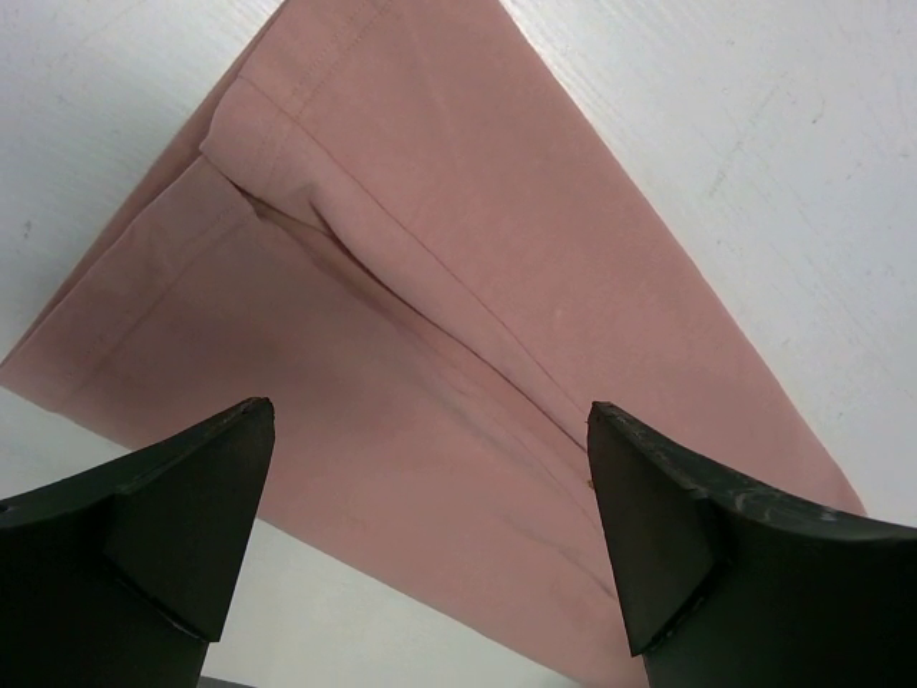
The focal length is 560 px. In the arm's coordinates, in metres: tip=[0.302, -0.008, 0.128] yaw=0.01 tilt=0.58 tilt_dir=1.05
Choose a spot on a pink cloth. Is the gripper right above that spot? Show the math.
Pink cloth: pixel (447, 273)
Where the gripper would land: (357, 292)
Gap right in the picture: about 0.042 m
Gap up in the picture: about 0.007 m
Picture right, in the arm's axes = (cos(yaw), sin(yaw)) = (cos(0.01), sin(0.01)) = (1.000, 0.010)
Picture up, in the arm's axes = (-sin(yaw), cos(yaw)) = (-0.010, 1.000)
Move = gap right * picture right + gap up * picture up = 0.042 * (1.000, 0.010) + 0.007 * (-0.010, 1.000) = (0.042, 0.007) m
Target = tip + move = (0.302, -0.008) + (0.042, 0.007) = (0.344, -0.001) m
Distance to move = sqrt(0.042^2 + 0.007^2) = 0.043 m
Lined up (within 0.02 m)? 0.043 >= 0.02, so no
